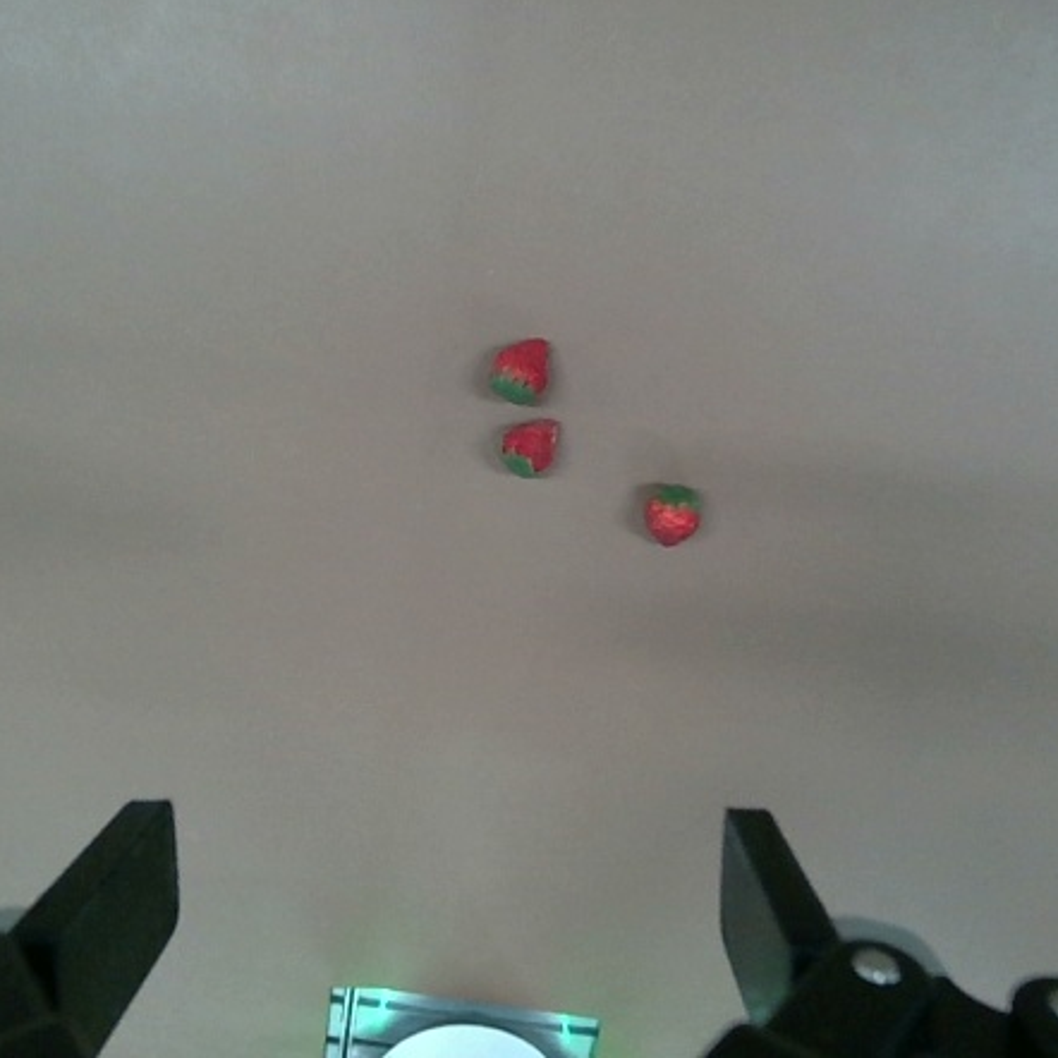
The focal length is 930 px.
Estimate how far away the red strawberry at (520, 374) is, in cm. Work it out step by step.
Real size ≈ 3.3 cm
Opposite edges: (520, 343), (520, 403)
Apparent size = 403 − 343 = 60 px
Depth = focal length × real size / apparent size = 930 × 3.3 / 60 = 51.1 cm
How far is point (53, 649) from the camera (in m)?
0.58
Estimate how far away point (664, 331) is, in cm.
51.7
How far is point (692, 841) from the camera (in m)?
0.62
